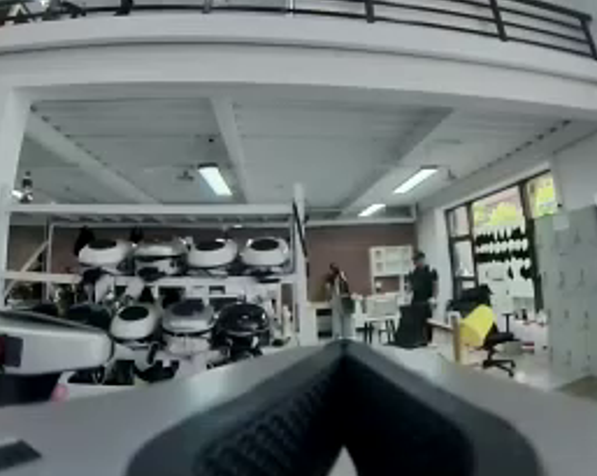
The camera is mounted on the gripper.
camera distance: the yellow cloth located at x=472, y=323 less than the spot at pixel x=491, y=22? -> Yes
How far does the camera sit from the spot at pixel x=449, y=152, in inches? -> 163.1
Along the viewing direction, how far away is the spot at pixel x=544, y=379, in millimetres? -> 3087
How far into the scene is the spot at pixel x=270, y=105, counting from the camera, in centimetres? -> 293.2
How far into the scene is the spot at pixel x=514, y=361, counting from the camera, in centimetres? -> 397.7
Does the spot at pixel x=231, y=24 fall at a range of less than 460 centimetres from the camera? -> Yes
